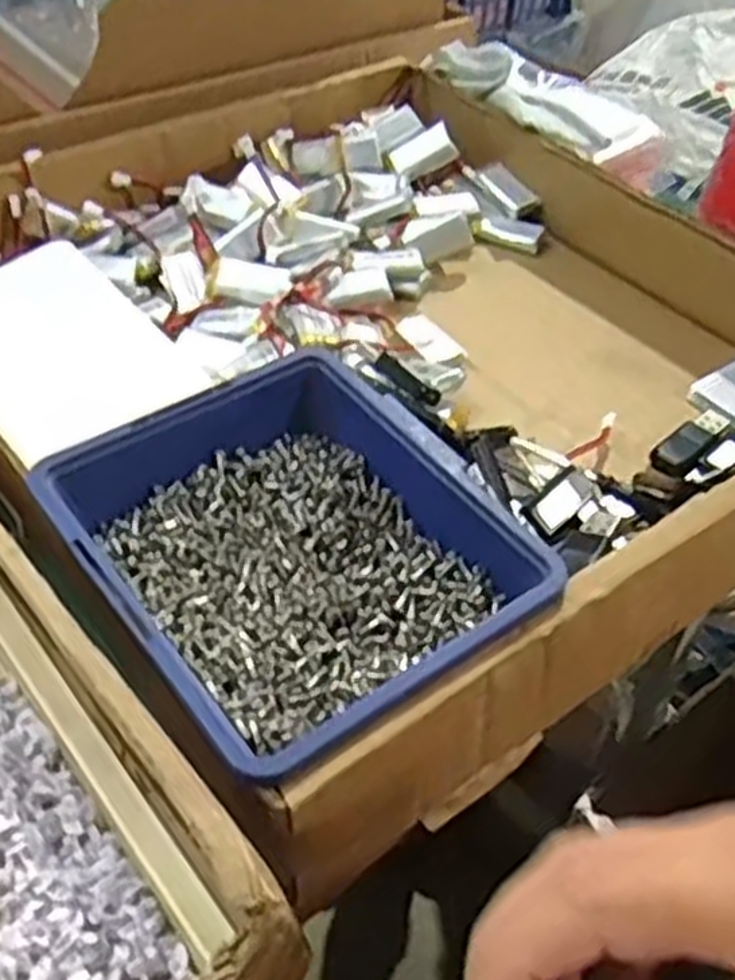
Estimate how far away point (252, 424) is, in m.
0.312
